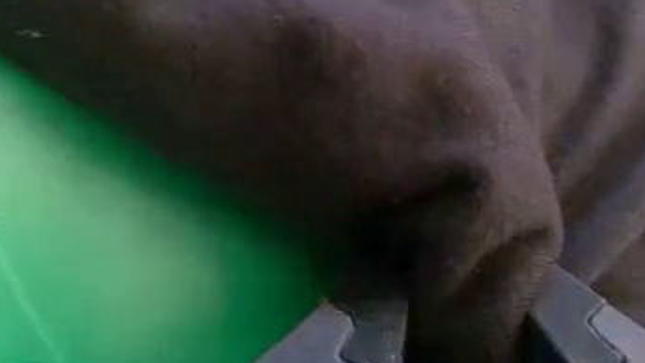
Distance between the surface at column 191, row 205 and the surface at column 617, row 201 please
Answer in a sentence.

The distance from the surface at column 191, row 205 to the surface at column 617, row 201 is 9.3 cm.

Distance between the surface at column 41, row 25 and the surface at column 370, row 343 please
Answer in a sentence.

The distance from the surface at column 41, row 25 to the surface at column 370, row 343 is 6.2 cm.

Distance between the surface at column 265, row 75 and the surface at column 330, row 56 please
Answer in a sentence.

The distance from the surface at column 265, row 75 to the surface at column 330, row 56 is 1.0 cm.

distance camera the surface at column 617, row 201
Answer in a sentence.

The camera depth at the surface at column 617, row 201 is 13.0 cm.

